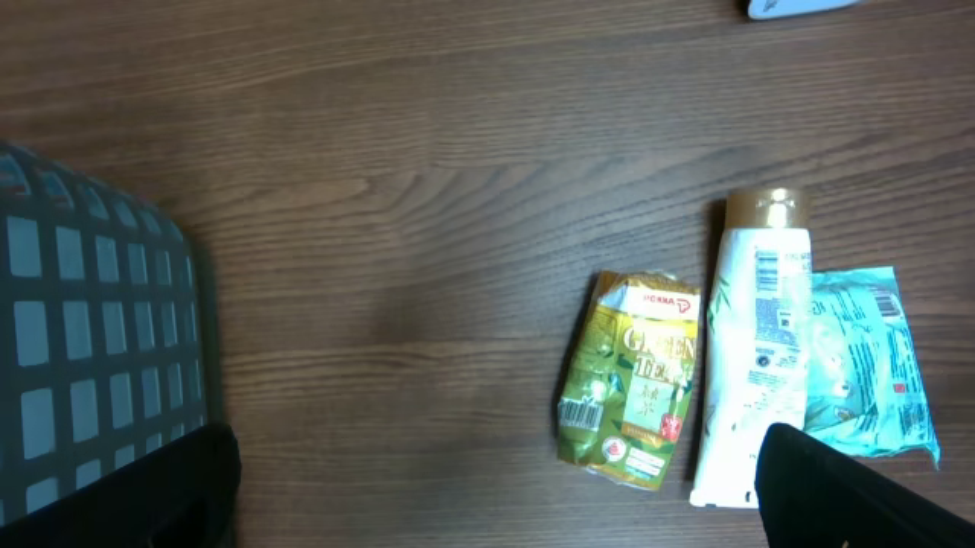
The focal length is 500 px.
1. Please say if the white tube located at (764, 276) is on the left or right of the tool. Tell me briefly.
right
2. How much lateral travel brings the tool tip in line with the green packet located at (625, 402)? Tell me briefly.
3.4 inches to the right, more or less.
3. After a 10 inches push forward along its pointing axis, is the end effector still shy of the green packet located at (625, 402)? Write 1 for yes and 0 for no.
0
4. Depth of the white tube from the viewer? Tell me briefly.
That's 11.9 inches.
